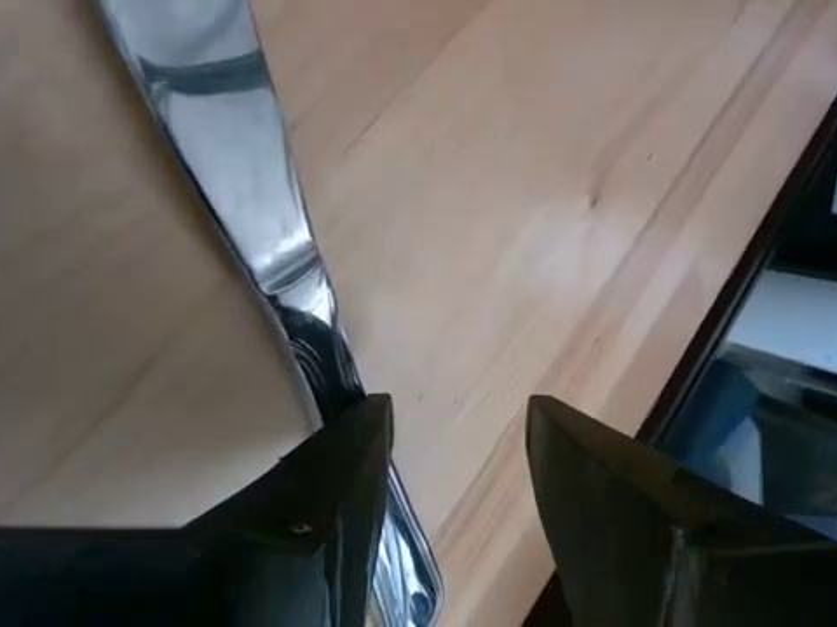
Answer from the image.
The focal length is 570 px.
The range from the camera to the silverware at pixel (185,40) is 3 inches.
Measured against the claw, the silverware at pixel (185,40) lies left.
